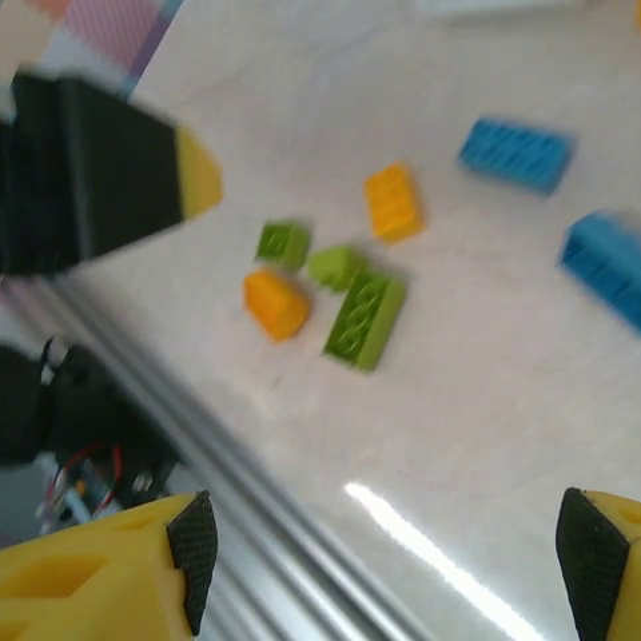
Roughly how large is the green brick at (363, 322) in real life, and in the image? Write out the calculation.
Physical size ≈ 6.3 cm
Opposite edges: (347, 362), (384, 275)
Size in pixels = sqrt((384 - 347)^2 + (362 - 275)^2) = 95 px
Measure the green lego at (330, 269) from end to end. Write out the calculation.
Physical size ≈ 3.2 cm
Opposite edges: (319, 283), (349, 249)
Size in pixels = sqrt((349 - 319)^2 + (283 - 249)^2) = 45 px
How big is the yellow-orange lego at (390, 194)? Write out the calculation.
Physical size ≈ 5.0 cm
Opposite edges: (385, 170), (401, 239)
Size in pixels = sqrt((401 - 385)^2 + (239 - 170)^2) = 71 px
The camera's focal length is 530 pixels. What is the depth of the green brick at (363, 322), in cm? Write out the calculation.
Distance = focal length * physical size / size in pixels = 530 * 6.3 / 95 = 35.1 cm
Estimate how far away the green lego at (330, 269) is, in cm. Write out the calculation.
Distance = focal length * physical size / size in pixels = 530 * 3.2 / 45 = 37.7 cm
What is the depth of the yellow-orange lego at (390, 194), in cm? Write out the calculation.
Distance = focal length * physical size / size in pixels = 530 * 5.0 / 71 = 37.3 cm
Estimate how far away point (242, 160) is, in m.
0.477
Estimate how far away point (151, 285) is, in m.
0.500
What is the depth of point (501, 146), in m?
0.325
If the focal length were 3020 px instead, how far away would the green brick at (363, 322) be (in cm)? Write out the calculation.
Distance = focal length * physical size / size in pixels = 3020 * 6.3 / 95 = 200.3 cm
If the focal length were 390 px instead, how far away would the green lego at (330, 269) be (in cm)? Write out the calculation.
Distance = focal length * physical size / size in pixels = 390 * 3.2 / 45 = 27.7 cm
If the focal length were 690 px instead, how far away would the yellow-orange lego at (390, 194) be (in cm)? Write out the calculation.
Distance = focal length * physical size / size in pixels = 690 * 5.0 / 71 = 48.6 cm
